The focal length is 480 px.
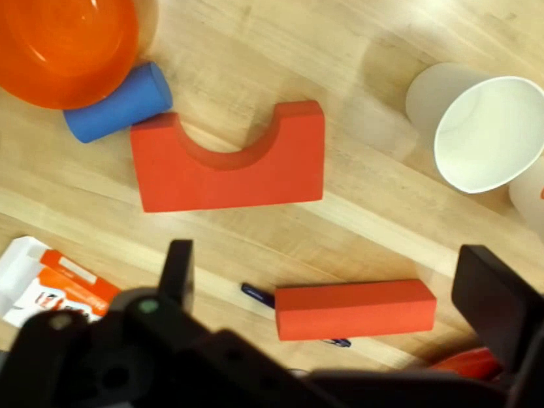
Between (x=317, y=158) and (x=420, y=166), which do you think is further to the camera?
(x=420, y=166)

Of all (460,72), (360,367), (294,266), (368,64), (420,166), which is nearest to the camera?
(460,72)

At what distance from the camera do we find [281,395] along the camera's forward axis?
80mm

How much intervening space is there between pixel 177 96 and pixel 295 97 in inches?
3.78

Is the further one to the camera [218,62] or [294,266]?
[294,266]

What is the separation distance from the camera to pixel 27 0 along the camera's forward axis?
0.336m

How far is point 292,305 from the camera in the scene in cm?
45.0

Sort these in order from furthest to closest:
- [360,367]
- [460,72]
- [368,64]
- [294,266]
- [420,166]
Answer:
1. [360,367]
2. [294,266]
3. [420,166]
4. [368,64]
5. [460,72]

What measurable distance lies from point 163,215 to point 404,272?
0.800 feet

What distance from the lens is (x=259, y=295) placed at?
0.479 m

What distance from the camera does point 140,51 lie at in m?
0.365

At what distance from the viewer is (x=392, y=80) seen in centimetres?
39.0

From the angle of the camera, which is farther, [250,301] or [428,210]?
[250,301]

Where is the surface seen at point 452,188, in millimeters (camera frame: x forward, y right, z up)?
(444, 161, 13)

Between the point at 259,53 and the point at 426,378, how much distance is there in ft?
1.042

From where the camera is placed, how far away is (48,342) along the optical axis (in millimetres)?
95

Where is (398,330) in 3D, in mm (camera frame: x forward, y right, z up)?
(467, 120, -121)

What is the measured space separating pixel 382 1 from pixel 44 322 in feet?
1.115

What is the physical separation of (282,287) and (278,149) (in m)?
0.170

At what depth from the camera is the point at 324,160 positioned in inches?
16.59

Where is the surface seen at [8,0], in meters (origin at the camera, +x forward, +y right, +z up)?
(0.331, -0.188, 0.146)

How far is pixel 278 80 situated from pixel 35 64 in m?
0.187

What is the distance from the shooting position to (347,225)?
0.455 metres
